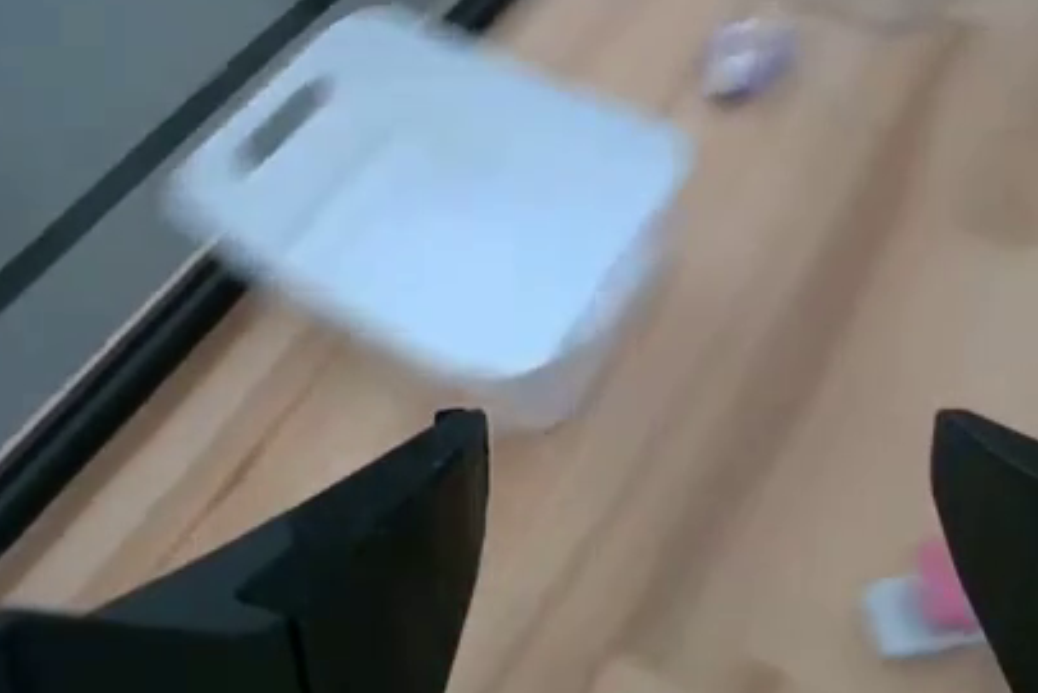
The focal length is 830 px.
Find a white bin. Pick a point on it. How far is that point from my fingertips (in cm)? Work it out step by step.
Where the fingertips would meet: at (720, 454), depth ≈ 11.0 cm
White bin: at (428, 190), depth ≈ 44.9 cm
Ahead = object depth - fingertip depth = 44.9 - 11.0 = 33.9 cm
Right of the fingertips ≈ -12.7 cm
Down from the fingertips ≈ -8.4 cm
Straight-line distance = √(ahead² + right² + down²) = √(33.9² + (-12.7)² + (-8.4)²) = 37.2 cm
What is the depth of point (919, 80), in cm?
49.0
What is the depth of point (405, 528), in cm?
7.7
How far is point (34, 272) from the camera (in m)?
1.451
